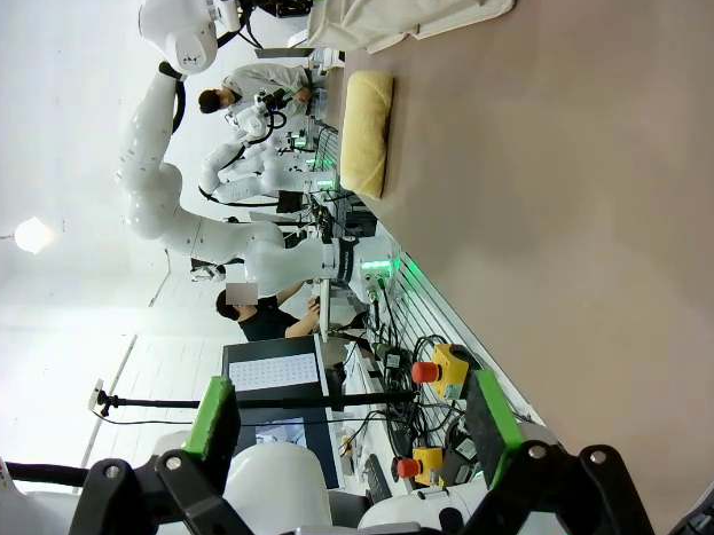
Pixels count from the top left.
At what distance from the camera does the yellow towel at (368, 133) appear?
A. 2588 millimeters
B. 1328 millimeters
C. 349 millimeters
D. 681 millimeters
D.
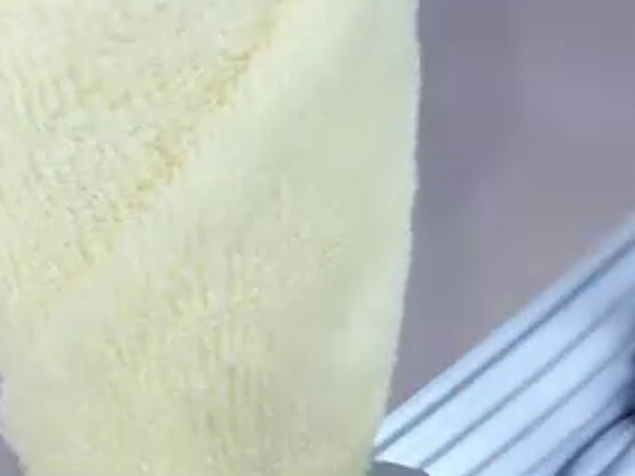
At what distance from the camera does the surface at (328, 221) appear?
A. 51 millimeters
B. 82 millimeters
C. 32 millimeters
B.
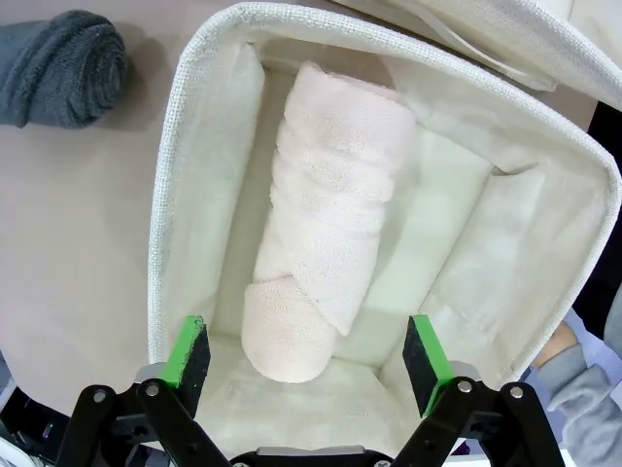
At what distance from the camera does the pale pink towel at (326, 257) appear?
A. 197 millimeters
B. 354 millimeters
A.
